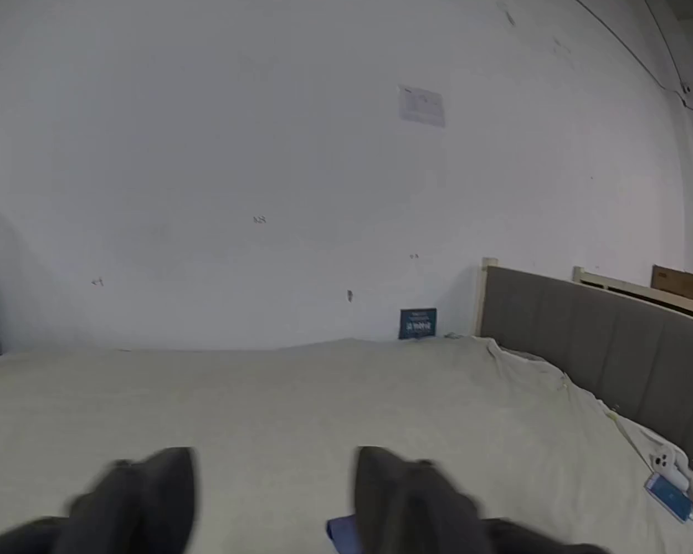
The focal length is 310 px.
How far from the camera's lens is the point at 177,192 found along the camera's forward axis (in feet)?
3.244

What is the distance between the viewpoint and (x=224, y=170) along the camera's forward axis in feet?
3.380

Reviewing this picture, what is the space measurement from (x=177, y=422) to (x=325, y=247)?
2.629 ft

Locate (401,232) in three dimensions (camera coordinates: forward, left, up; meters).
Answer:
(1.259, -0.223, 0.179)

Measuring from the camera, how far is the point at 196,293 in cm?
104.8

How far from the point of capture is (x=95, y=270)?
36.22 inches

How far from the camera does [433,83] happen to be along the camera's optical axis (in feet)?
4.029

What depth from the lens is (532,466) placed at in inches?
19.15

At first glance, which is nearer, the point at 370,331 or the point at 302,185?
the point at 302,185

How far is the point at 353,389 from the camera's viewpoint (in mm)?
799

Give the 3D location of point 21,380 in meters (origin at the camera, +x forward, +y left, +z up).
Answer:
(0.536, 0.946, -0.289)

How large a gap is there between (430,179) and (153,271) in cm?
115.4

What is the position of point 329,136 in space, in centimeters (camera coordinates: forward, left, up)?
(112.7, 4.5, 53.2)

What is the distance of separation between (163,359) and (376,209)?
0.955m

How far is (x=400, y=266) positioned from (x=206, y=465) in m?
1.019

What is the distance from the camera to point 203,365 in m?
0.874

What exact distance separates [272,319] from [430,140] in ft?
3.236

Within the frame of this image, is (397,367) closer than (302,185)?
Yes

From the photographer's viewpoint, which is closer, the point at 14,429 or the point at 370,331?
the point at 14,429

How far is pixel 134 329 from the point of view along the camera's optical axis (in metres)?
0.986

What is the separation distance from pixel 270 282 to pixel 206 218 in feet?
1.095
